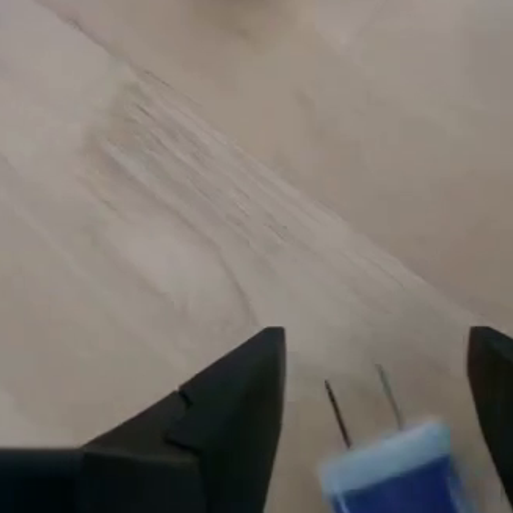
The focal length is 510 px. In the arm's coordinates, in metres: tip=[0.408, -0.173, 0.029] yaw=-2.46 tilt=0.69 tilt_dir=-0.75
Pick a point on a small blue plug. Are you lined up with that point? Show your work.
Small blue plug: at (396, 476)
Spot straight below the gripper: (378, 361)
Error right in the image ≈ 0.004 m
Error up in the image ≈ -0.027 m
Image right, in the arm's axes = (cos(yaw), sin(yaw)) = (cos(-2.46), sin(-2.46)) = (-0.777, -0.630)
Image up, in the arm's axes = (-sin(yaw), cos(yaw)) = (0.630, -0.777)
Move = error right × image right + error up × image up = 0.004 × (-0.777, -0.630) + (-0.027) × (0.630, -0.777) = (-0.020, 0.018) m
New position = tip + move = (0.408, -0.173) + (-0.020, 0.018) = (0.388, -0.155) m
Distance to move = √((-0.020)² + 0.018²) = 0.027 m
Lined up (within 0.02 m)? 0.027 ≥ 0.02, so no
